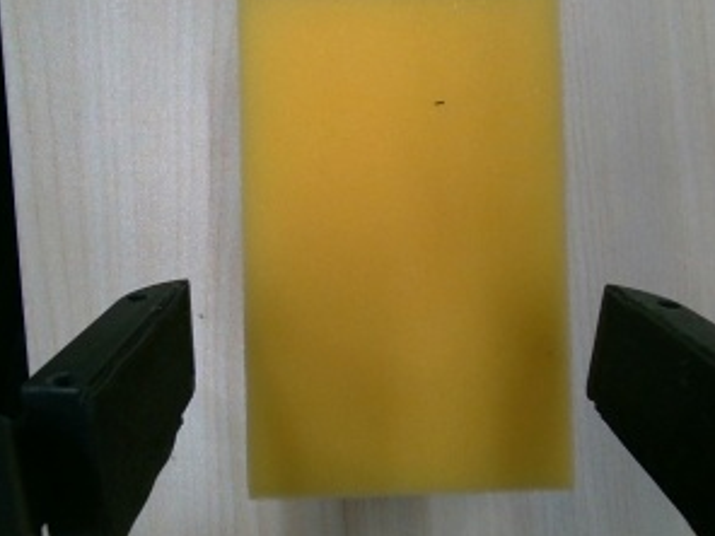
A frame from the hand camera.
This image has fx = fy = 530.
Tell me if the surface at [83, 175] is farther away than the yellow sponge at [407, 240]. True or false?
True

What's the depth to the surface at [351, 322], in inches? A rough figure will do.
4 in.

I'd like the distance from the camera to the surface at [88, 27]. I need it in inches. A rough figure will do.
Close to 6 in.

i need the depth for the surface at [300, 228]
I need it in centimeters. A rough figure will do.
Somewhere near 11 cm.

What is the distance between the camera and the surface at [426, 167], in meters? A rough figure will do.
Depth: 0.11 m.

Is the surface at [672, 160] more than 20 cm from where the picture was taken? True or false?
False

